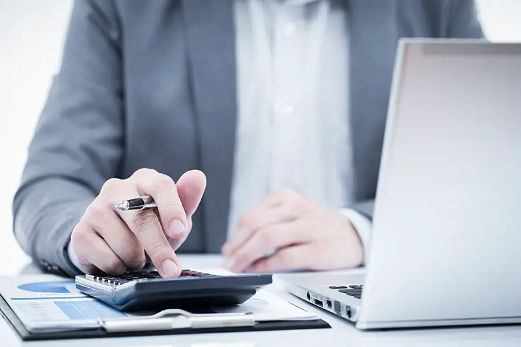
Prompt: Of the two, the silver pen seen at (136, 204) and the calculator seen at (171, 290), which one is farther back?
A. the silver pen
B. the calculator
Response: A. the silver pen

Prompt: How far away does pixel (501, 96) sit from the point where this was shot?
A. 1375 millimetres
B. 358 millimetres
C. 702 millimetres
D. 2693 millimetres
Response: C. 702 millimetres

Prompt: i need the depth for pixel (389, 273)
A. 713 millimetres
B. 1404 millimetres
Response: A. 713 millimetres

